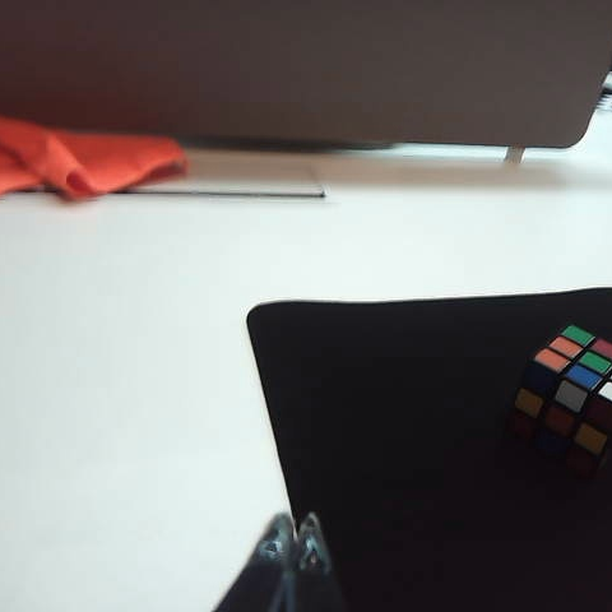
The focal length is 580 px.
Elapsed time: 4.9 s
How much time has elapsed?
The elapsed time is 4.9 s.
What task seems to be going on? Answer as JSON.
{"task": "possibly reaching for the puzzle cube on the black mat"}
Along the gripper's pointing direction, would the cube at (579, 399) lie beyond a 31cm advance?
no
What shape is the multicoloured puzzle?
It is a cube.
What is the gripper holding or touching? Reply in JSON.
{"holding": null, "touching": null}
